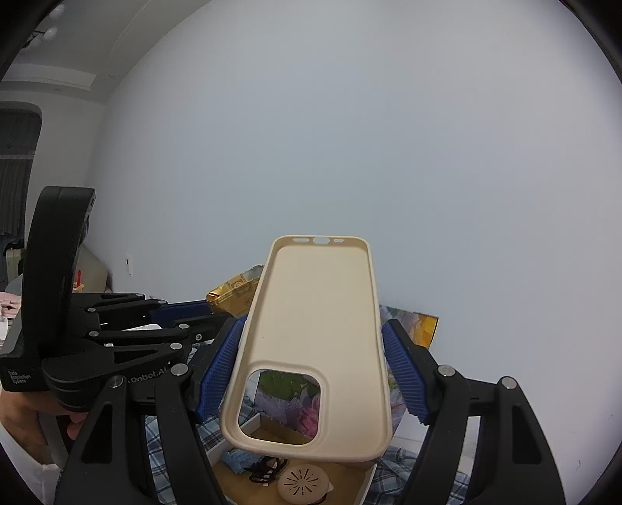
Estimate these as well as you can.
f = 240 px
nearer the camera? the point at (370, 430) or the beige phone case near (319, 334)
the point at (370, 430)
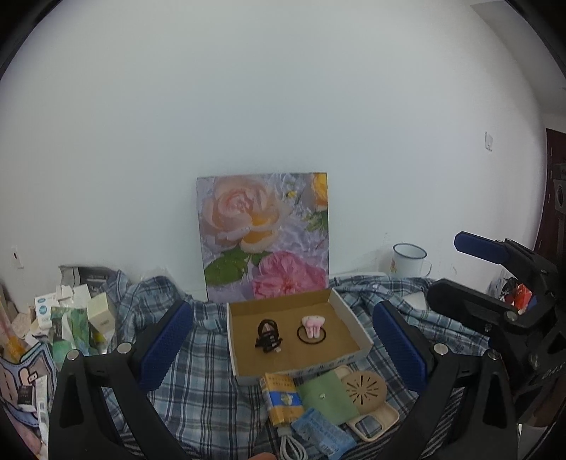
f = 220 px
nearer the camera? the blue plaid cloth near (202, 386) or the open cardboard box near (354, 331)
the blue plaid cloth
